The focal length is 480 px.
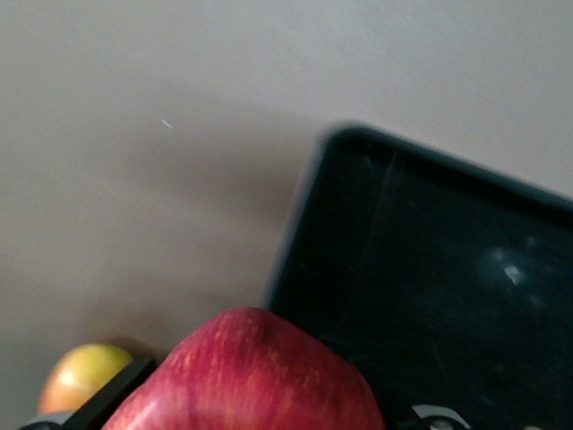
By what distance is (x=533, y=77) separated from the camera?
0.266 metres

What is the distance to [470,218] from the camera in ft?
0.946

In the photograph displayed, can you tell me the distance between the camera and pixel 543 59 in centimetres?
26.3

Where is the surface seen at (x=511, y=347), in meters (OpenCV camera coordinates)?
(0.143, 0.084, 0.310)

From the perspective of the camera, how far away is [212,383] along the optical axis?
0.358 ft

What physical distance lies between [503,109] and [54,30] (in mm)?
263

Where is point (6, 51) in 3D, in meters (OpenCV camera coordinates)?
(-0.166, -0.097, 0.278)

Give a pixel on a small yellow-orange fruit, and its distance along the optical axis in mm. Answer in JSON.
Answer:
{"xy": [80, 377], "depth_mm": 298}

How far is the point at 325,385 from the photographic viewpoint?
0.116 metres

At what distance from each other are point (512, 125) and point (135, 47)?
0.222m

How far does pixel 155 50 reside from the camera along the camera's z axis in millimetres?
273

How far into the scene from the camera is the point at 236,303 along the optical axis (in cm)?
31.7

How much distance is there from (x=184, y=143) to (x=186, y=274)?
85 millimetres

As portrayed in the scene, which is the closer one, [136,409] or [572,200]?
[136,409]

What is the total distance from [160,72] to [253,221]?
10.4 centimetres

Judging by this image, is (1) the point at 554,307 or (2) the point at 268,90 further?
(1) the point at 554,307

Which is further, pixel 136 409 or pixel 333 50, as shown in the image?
pixel 333 50

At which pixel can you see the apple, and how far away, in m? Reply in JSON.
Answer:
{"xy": [244, 403], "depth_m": 0.106}

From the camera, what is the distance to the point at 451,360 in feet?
1.034
